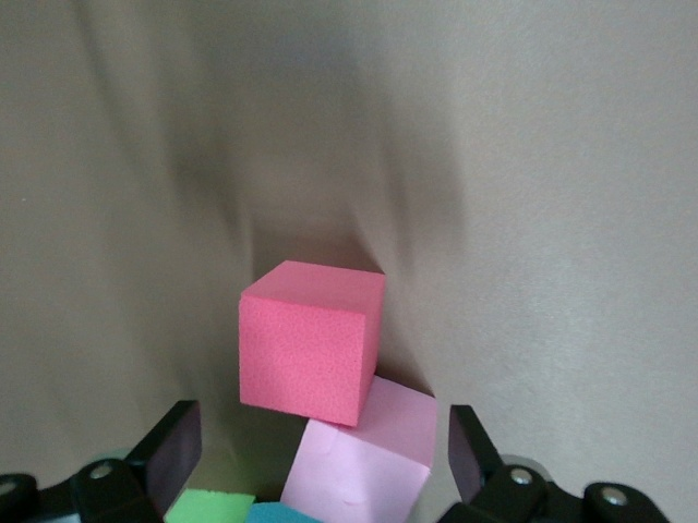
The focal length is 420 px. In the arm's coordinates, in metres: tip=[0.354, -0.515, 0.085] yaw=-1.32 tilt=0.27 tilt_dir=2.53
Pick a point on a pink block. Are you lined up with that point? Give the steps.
Pink block: at (364, 470)
Going straight down, the gripper lands at: (345, 379)
Offset right in the picture ~ 0.008 m
Offset up in the picture ~ -0.049 m
Picture right, in the arm's axes = (cos(yaw), sin(yaw)) = (cos(-1.32), sin(-1.32)) = (0.248, -0.969)
Picture up, in the arm's axes = (-sin(yaw), cos(yaw)) = (0.969, 0.248)
Move = offset right * picture right + offset up * picture up = 0.008 * (0.248, -0.969) + (-0.049) * (0.969, 0.248) = (-0.045, -0.020) m
Target = tip + move = (0.354, -0.515) + (-0.045, -0.020) = (0.309, -0.535) m
Length of the move = sqrt((-0.045)**2 + (-0.020)**2) = 0.049 m
Lined up (within 0.02 m)? 0.049 >= 0.02, so no
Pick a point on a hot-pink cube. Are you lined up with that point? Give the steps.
Hot-pink cube: at (311, 339)
Going straight down, the gripper lands at: (345, 379)
Offset right in the picture ~ -0.015 m
Offset up in the picture ~ 0.020 m
Picture right, in the arm's axes = (cos(yaw), sin(yaw)) = (cos(-1.32), sin(-1.32)) = (0.248, -0.969)
Picture up, in the arm's axes = (-sin(yaw), cos(yaw)) = (0.969, 0.248)
Move = offset right * picture right + offset up * picture up = -0.015 * (0.248, -0.969) + 0.020 * (0.969, 0.248) = (0.016, 0.019) m
Target = tip + move = (0.354, -0.515) + (0.016, 0.019) = (0.370, -0.496) m
Length of the move = sqrt(0.016**2 + 0.019**2) = 0.025 m
Lined up (within 0.02 m)? 0.025 >= 0.02, so no
